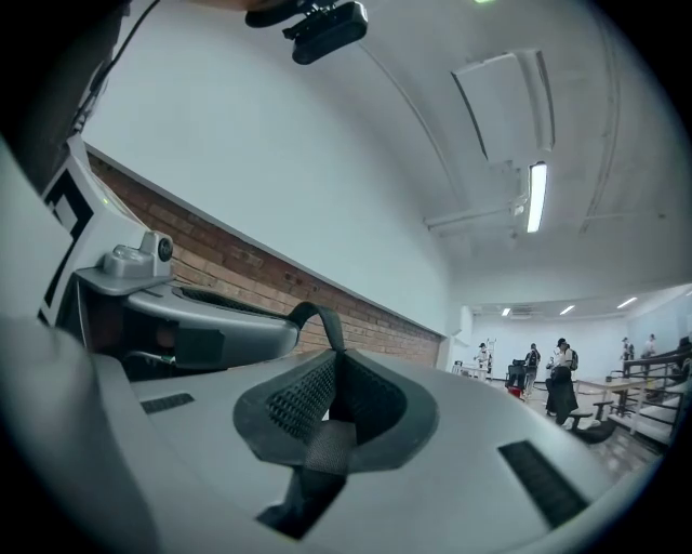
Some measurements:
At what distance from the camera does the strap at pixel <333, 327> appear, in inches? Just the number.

4.1

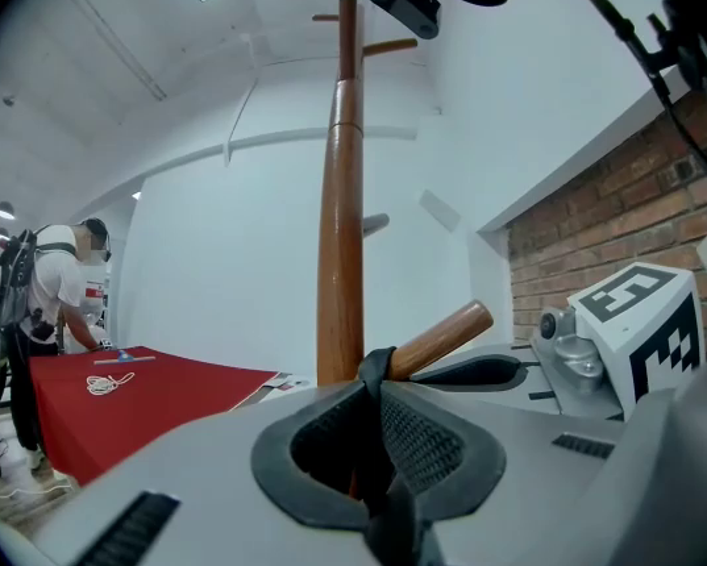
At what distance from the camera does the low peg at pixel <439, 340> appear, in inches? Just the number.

4.1

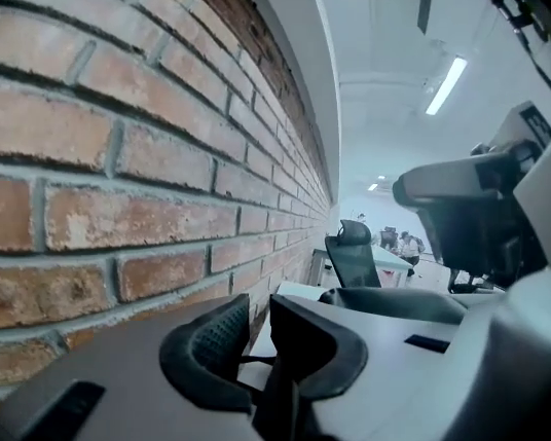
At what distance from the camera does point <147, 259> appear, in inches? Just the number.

4.6

